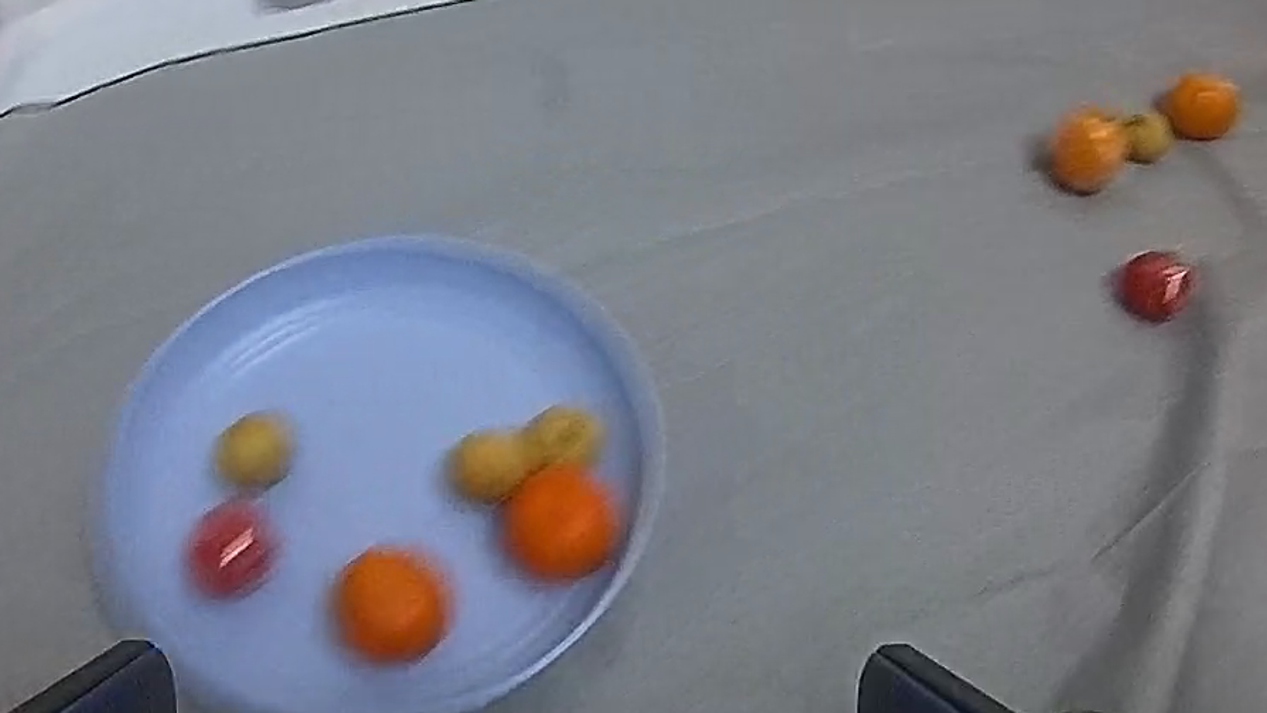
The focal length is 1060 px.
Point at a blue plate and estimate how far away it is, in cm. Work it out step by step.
Position in the image: (627, 389)
Opposite edges: (102, 488), (652, 488)
Size in pixels = 652 - 102 = 550 px
True size ≈ 20.1 cm
Distance from the camera = focal length × true size / size in pixels = 1060 × 20.1 / 550 = 38.7 cm
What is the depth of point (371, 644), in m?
0.33
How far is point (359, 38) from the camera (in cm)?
55.0
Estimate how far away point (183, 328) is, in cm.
40.2
